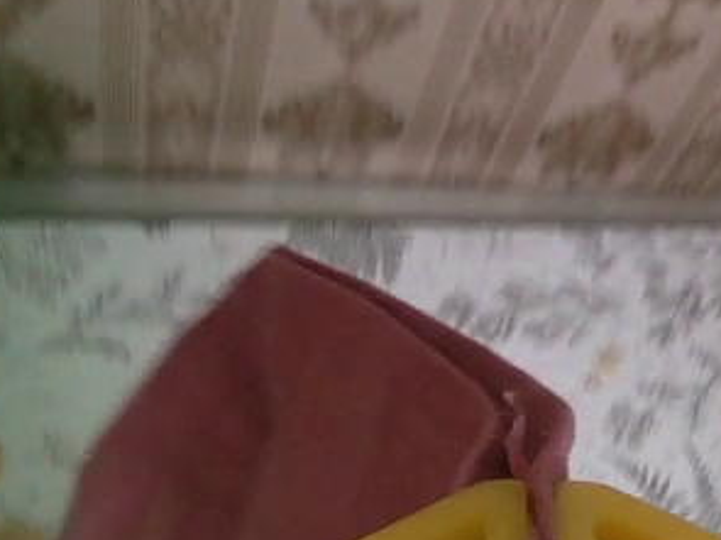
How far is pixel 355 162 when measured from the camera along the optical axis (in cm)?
49.4

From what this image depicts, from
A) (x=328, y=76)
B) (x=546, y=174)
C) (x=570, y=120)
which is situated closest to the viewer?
(x=328, y=76)

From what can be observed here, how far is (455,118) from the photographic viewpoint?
0.47 meters

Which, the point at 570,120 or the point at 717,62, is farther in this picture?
the point at 570,120

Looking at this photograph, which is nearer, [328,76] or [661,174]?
[328,76]

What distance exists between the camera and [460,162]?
50.3 centimetres

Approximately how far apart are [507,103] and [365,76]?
74mm

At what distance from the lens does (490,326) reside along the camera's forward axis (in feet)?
1.49

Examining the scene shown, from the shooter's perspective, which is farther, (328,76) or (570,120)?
(570,120)

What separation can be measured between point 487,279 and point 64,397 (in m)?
0.19

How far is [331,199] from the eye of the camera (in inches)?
18.94

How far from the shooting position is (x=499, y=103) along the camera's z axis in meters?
0.46

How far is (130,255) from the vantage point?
0.44 meters

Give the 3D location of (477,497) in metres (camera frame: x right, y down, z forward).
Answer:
(0.011, 0.021, 0.088)

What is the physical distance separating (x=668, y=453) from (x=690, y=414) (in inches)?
1.01

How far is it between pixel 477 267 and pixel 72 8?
0.21 m

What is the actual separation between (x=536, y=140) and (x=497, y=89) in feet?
0.16

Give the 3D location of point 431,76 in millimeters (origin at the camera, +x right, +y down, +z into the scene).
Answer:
(33, -91, 444)

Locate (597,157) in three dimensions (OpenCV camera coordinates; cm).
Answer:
(13.0, -6.2, 51.1)

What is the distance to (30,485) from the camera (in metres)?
0.38

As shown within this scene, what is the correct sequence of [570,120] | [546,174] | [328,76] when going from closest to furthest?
[328,76] → [570,120] → [546,174]

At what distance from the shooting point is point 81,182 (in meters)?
0.47

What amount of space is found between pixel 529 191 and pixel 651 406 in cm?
13.6
